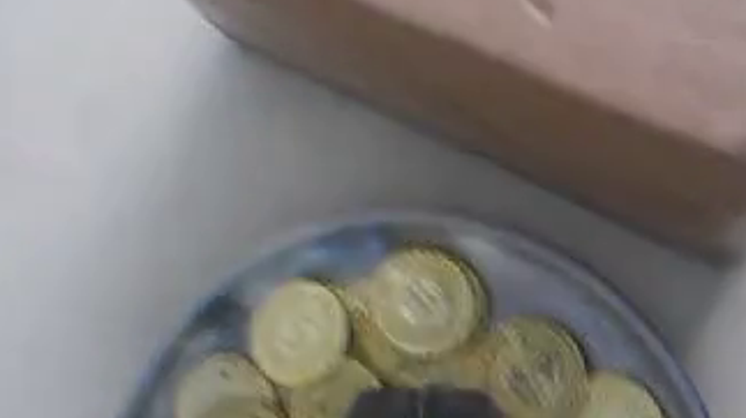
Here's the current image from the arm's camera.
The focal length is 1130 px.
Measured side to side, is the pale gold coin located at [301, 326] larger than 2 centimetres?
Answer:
Yep.
